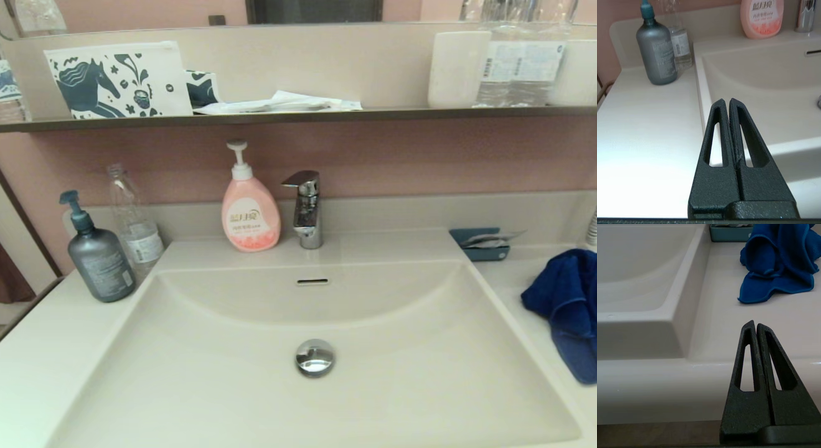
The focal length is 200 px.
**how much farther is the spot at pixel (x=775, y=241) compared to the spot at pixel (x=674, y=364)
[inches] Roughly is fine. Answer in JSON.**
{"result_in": 3}

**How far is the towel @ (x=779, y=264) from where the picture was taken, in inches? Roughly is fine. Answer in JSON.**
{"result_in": 12}

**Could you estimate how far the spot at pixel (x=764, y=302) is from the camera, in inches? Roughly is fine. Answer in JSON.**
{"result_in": 11}

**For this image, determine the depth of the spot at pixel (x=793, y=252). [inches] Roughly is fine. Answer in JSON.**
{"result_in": 12}

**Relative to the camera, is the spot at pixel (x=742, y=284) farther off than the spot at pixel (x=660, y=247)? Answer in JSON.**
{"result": false}

